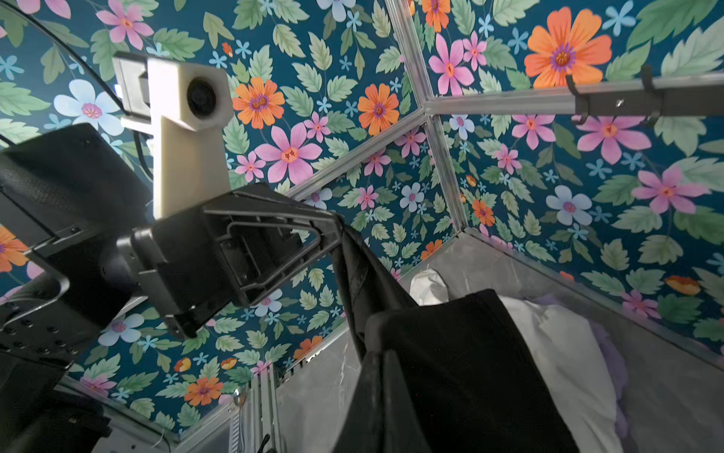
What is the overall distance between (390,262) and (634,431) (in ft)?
1.96

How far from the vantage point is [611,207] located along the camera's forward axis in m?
0.44

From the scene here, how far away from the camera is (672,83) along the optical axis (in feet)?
0.91

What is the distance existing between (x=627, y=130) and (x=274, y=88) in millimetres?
630

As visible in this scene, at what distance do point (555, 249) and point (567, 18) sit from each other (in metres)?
0.44

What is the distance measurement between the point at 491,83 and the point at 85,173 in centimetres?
57.9

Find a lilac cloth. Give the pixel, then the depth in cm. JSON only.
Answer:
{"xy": [611, 353], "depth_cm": 40.1}

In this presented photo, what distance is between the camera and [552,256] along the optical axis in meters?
0.62

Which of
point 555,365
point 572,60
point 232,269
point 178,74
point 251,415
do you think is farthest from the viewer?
point 251,415

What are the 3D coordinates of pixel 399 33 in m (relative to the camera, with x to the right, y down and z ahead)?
(0.051, -0.421, 0.613)

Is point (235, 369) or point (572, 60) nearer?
point (572, 60)

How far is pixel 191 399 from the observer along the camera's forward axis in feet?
2.24

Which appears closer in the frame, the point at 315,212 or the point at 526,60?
the point at 315,212

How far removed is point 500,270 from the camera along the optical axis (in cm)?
67.6

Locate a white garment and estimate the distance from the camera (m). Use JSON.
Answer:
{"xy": [556, 344], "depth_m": 0.411}

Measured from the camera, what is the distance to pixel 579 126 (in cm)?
41.2

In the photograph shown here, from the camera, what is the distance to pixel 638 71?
31.7 cm

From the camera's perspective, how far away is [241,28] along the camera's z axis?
49.9cm

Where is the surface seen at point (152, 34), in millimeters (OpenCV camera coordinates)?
(-403, -309, 452)
